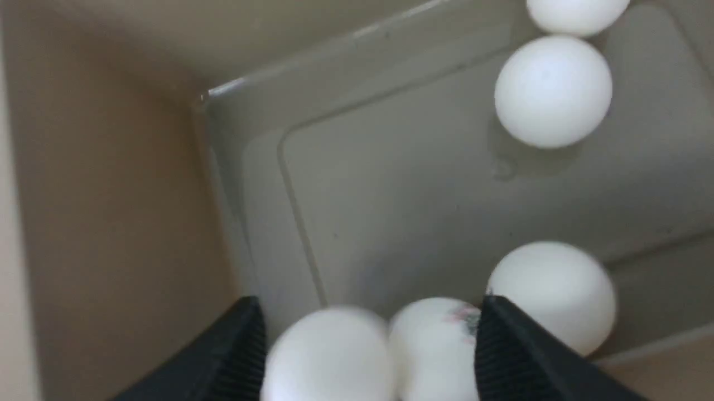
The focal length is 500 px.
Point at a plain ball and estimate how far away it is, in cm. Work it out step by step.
Location: (554, 84)
Opposite edges: (553, 35), (553, 147)
Span in pixels = 147 - 35 = 112 px
Actual span ≈ 4.1 cm
Distance from the camera = focal length × actual span / span in pixels = 500 × 4.1 / 112 = 18.3 cm
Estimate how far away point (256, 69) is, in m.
0.23
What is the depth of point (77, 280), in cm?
14.1
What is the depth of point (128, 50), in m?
0.19
